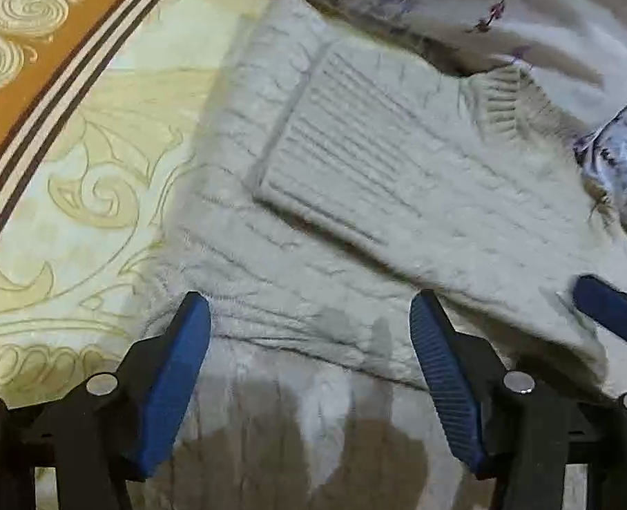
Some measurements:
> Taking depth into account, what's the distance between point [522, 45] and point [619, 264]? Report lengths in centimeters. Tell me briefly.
Point [522, 45] and point [619, 264] are 23.4 cm apart.
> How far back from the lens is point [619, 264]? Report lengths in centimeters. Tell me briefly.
Point [619, 264] appears at a camera distance of 32.3 cm.
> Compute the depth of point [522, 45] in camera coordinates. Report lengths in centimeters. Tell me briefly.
Along the camera's viewing axis, point [522, 45] is 21.8 cm out.
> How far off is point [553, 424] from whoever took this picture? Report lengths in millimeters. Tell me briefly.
Point [553, 424] lies at roughly 66 mm from the camera.
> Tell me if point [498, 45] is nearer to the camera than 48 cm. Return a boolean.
true
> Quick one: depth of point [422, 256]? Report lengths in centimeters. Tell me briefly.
Along the camera's viewing axis, point [422, 256] is 17.2 cm out.
